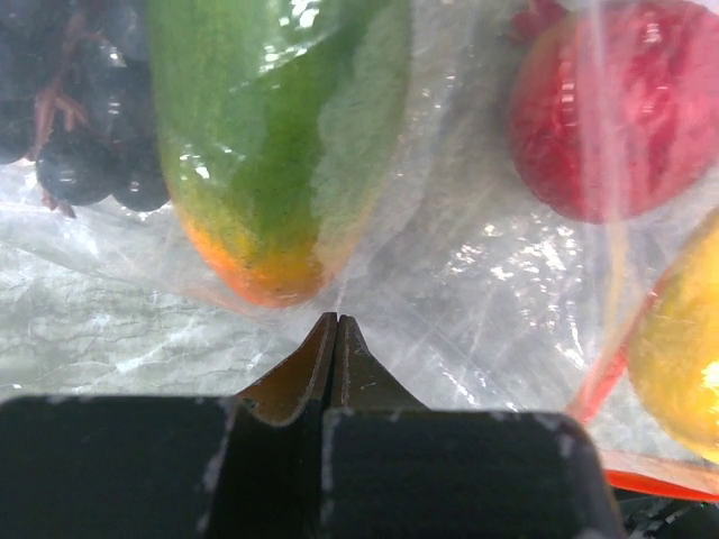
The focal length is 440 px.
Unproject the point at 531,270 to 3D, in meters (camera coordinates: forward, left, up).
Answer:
(0.215, -0.086, 0.001)

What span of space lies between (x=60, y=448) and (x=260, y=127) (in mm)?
66

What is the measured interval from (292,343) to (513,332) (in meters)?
0.118

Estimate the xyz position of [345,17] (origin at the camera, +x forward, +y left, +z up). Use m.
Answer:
(0.076, 0.002, 0.045)

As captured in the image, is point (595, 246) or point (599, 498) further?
point (595, 246)

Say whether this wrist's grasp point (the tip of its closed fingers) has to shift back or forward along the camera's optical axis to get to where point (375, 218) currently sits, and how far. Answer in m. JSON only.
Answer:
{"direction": "forward", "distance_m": 0.030}

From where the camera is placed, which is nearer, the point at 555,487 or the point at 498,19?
the point at 555,487

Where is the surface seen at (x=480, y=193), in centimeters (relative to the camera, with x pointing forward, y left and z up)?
(18.6, -5.2, 3.3)

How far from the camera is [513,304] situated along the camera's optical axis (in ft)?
0.735

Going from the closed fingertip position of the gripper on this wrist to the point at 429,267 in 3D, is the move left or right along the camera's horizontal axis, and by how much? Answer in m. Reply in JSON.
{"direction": "right", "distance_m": 0.038}

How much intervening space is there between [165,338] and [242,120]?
128 mm

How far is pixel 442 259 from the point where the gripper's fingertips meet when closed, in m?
0.070

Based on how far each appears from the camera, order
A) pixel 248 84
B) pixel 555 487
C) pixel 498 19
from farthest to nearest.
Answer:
pixel 498 19
pixel 248 84
pixel 555 487

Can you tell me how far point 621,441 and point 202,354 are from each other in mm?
310

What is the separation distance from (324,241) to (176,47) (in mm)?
52

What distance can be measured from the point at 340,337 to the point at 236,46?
7.4cm

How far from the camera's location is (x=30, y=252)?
0.497 ft

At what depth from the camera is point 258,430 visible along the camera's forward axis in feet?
0.130

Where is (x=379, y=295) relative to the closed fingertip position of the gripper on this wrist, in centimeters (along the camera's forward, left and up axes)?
(5.0, -1.5, 0.7)

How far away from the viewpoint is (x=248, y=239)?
0.331 ft

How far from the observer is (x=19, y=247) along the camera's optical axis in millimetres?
149

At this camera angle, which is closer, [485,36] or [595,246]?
[485,36]

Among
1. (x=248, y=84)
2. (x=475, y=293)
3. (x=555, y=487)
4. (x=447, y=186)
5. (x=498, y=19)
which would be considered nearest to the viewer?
(x=555, y=487)

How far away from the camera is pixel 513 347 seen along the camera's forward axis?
0.788 ft

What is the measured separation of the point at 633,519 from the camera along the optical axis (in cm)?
38.5

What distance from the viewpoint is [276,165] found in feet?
0.290

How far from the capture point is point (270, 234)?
0.328 feet
